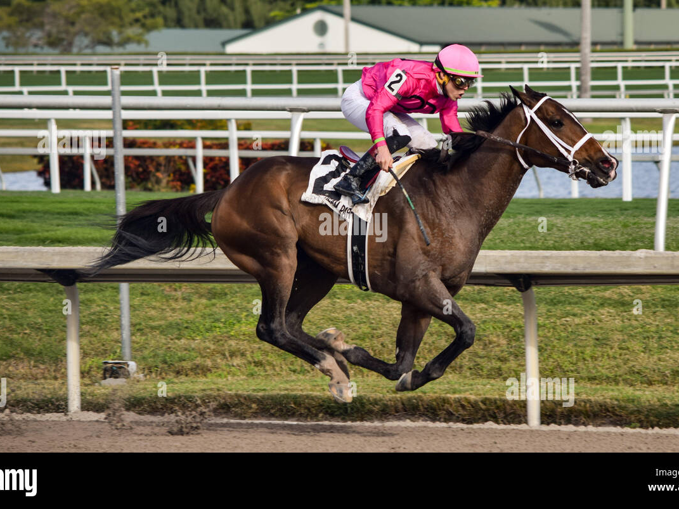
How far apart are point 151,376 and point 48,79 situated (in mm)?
48005

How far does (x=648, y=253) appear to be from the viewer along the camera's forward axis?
825cm

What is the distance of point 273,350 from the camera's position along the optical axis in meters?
11.2

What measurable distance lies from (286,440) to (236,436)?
0.92 feet

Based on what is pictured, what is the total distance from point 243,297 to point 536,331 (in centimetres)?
344

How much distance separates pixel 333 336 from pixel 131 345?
2681 millimetres

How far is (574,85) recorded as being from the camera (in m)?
41.9

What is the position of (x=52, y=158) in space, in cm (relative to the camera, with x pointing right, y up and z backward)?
(-250, 84, -1686)

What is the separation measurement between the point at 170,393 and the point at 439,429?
1601mm

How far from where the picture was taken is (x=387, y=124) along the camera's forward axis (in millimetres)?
8663

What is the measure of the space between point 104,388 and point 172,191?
1128 cm

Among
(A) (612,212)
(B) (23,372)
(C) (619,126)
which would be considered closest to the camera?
(B) (23,372)

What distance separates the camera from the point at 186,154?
18.3m

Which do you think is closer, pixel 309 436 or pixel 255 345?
pixel 309 436

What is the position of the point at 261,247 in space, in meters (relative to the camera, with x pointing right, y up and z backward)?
(-0.35, 0.03, -8.62)

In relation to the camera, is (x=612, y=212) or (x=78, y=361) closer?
(x=78, y=361)

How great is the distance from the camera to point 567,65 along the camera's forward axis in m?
46.1

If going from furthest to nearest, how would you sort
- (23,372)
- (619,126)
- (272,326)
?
(619,126) → (23,372) → (272,326)

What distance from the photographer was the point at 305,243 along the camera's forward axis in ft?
28.4

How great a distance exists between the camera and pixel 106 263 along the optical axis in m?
8.95

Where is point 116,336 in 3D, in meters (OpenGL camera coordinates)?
(-1.33, -0.49, -11.47)

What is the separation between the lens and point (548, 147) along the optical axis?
8025 millimetres
